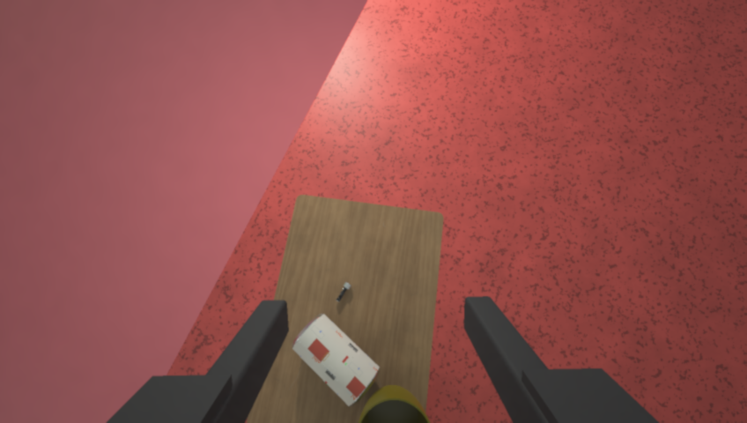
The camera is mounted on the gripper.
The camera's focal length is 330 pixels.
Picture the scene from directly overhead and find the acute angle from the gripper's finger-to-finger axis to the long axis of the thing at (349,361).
42°
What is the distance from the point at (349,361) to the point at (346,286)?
0.117 m
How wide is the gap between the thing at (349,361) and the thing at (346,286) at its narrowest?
0.030 m
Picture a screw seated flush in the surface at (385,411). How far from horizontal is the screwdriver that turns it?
90°
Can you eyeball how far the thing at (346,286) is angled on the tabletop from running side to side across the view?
57°
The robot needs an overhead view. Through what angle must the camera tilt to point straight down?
16°
